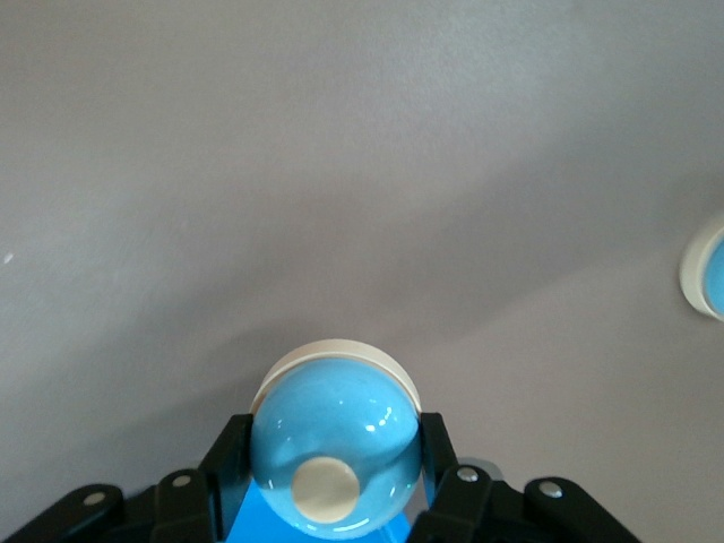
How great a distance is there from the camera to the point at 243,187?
233 millimetres

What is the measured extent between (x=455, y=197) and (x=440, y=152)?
2.6 cm

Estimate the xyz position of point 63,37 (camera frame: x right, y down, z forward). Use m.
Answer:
(-0.146, -0.114, 0.210)

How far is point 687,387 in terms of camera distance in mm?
280

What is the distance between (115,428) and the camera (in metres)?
0.266

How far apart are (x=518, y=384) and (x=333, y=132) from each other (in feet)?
0.614

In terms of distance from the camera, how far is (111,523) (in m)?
0.101

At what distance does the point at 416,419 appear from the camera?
14.2 cm

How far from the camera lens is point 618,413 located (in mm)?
283

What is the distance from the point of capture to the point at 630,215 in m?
0.249

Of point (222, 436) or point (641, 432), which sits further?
point (641, 432)

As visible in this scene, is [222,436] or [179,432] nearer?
[222,436]

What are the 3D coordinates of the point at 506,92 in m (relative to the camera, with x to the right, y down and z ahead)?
(0.074, -0.095, 0.228)

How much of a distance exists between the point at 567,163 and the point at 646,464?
8.41 inches

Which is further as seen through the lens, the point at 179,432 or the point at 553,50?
the point at 179,432

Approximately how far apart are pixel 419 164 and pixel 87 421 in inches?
9.78

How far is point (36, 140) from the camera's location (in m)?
0.221

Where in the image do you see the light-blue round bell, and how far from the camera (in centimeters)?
[335,442], 12.4 centimeters
